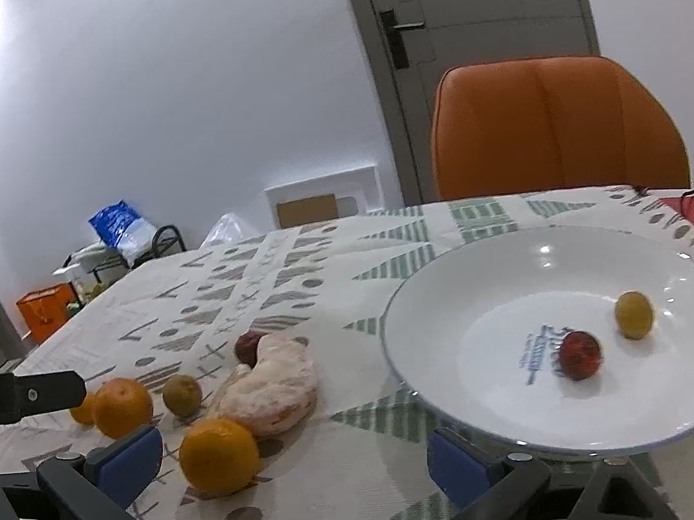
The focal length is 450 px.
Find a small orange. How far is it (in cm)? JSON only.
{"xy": [219, 456], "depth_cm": 20.4}
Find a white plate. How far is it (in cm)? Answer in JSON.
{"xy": [452, 294], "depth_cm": 27.6}
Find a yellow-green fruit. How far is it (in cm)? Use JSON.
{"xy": [633, 315], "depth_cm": 20.1}
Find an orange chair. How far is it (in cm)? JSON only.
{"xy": [555, 127], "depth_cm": 62.2}
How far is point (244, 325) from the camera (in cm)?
35.3
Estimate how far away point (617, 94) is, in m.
0.543
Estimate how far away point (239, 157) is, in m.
1.755
